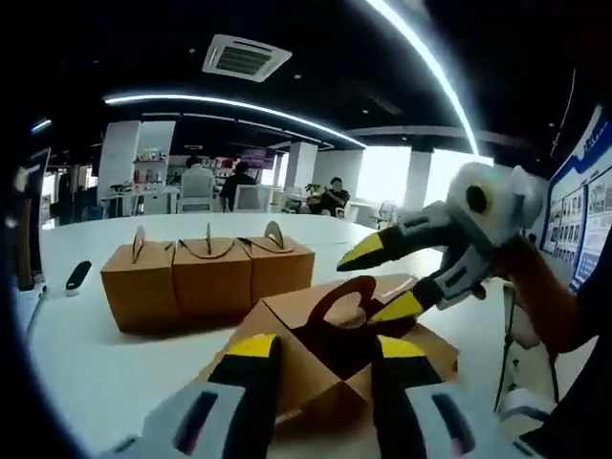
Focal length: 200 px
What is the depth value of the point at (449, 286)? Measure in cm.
Close to 14.1 centimeters.
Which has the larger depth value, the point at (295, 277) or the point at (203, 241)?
My answer is the point at (295, 277).
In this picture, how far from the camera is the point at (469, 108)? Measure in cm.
Estimated at 194.5 centimeters.
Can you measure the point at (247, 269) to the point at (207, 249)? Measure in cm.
Straight line: 5.8 centimeters.
